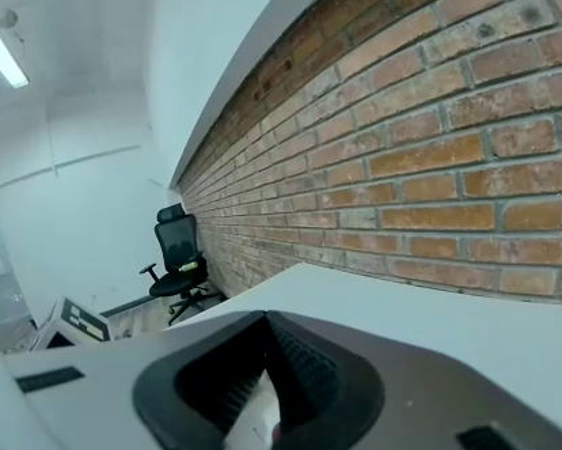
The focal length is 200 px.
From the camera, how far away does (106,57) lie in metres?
1.553

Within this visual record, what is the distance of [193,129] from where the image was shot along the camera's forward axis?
0.909m

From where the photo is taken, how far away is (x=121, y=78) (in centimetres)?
203.1

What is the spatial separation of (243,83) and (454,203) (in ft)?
2.556

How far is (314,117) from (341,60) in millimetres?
158

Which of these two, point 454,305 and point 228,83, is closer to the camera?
point 454,305

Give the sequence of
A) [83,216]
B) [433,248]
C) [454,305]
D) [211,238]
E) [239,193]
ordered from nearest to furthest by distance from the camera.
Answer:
[454,305] < [433,248] < [239,193] < [211,238] < [83,216]

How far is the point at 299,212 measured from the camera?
2.229 ft

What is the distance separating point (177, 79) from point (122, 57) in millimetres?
2031

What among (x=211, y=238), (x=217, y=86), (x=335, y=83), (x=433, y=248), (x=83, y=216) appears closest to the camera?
(x=433, y=248)

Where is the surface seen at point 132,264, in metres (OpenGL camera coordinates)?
(-1.956, -0.540, -2.327)

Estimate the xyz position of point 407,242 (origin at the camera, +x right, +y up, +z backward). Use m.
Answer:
(0.275, -0.040, -0.408)

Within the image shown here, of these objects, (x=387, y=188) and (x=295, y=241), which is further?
(x=295, y=241)

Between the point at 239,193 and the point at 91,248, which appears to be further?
the point at 91,248

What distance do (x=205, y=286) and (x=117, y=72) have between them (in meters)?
3.147

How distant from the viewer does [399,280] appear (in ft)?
1.472

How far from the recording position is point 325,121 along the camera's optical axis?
477 millimetres

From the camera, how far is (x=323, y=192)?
56.4 cm

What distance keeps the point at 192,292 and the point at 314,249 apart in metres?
2.002

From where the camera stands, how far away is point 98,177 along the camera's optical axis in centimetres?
208.8

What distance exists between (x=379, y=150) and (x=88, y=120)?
11.397 feet

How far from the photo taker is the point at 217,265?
6.479 feet

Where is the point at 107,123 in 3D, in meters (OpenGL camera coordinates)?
(-2.381, 1.391, -2.107)
